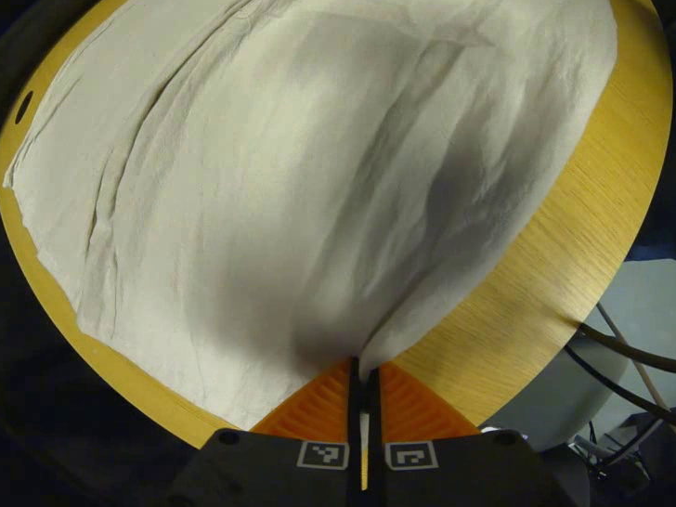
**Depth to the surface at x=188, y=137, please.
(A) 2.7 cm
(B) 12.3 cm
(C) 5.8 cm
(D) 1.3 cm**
B

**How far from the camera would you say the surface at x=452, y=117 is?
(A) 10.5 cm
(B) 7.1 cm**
A

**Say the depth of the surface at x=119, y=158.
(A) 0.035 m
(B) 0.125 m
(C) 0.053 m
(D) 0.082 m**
B

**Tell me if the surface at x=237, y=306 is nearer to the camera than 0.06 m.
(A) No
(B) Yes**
A

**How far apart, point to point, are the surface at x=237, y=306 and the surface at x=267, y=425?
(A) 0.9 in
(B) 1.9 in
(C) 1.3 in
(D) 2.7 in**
D

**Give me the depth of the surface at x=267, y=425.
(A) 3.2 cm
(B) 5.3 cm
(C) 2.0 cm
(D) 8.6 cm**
D

